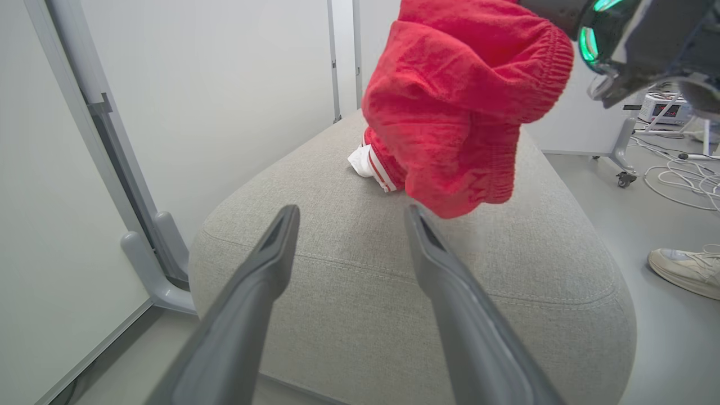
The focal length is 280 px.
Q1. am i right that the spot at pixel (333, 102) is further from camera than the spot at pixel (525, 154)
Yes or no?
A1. yes

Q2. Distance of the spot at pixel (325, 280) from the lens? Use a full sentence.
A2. By my estimate, the spot at pixel (325, 280) is 0.298 meters from the camera.

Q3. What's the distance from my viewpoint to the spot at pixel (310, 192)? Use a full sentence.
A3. Looking through the camera, the spot at pixel (310, 192) is about 0.395 meters away.

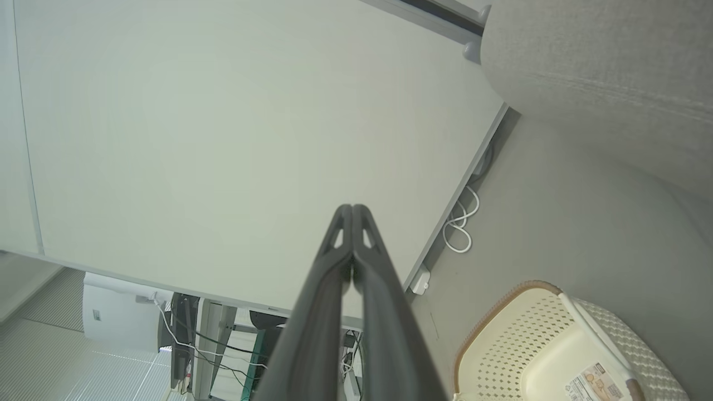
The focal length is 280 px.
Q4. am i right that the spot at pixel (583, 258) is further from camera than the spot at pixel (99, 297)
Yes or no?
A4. no

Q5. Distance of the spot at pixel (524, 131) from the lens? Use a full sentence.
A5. By my estimate, the spot at pixel (524, 131) is 0.706 meters from the camera.

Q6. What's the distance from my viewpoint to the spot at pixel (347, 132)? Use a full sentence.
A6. Looking through the camera, the spot at pixel (347, 132) is about 0.705 meters away.

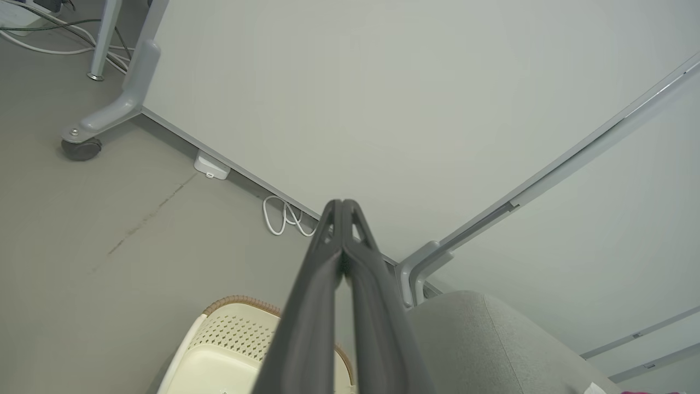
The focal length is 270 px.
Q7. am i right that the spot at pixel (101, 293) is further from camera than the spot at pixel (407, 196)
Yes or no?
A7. no

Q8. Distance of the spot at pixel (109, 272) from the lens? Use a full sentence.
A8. By my estimate, the spot at pixel (109, 272) is 0.456 meters from the camera.

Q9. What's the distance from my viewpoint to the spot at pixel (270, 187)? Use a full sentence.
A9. Looking through the camera, the spot at pixel (270, 187) is about 0.784 meters away.

